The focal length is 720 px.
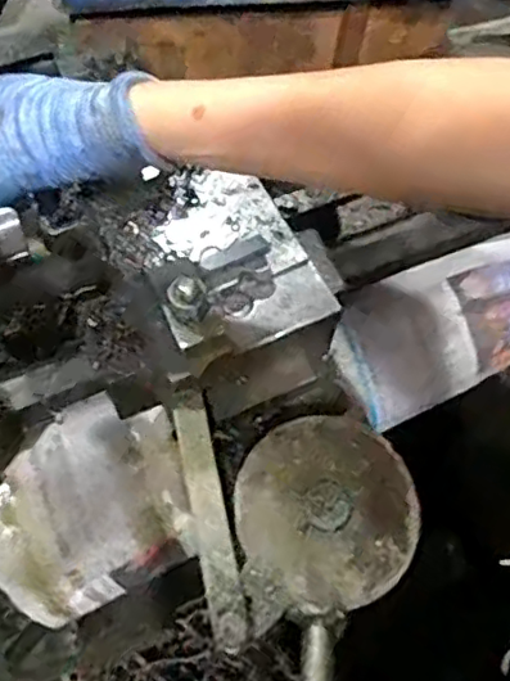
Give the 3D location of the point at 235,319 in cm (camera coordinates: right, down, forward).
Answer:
(-1.2, -1.6, 43.3)

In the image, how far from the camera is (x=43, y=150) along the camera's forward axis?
0.34m

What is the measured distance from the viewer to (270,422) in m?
0.46

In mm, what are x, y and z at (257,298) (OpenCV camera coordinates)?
(1, -28, 440)

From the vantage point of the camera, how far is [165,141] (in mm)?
335

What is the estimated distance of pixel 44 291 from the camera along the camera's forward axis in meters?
0.60

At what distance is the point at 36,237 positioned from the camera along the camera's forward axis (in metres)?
0.55

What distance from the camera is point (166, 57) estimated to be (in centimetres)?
64.7

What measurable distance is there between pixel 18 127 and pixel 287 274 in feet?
0.61

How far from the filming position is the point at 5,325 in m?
0.57

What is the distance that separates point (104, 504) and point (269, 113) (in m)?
0.36

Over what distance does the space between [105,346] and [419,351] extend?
288 mm

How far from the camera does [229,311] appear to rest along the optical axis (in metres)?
0.44

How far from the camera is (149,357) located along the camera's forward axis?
1.576 feet

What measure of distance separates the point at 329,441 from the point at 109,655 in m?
0.81

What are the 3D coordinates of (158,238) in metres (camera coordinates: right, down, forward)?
(-0.062, -0.068, 0.457)

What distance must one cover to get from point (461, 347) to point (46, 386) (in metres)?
0.35
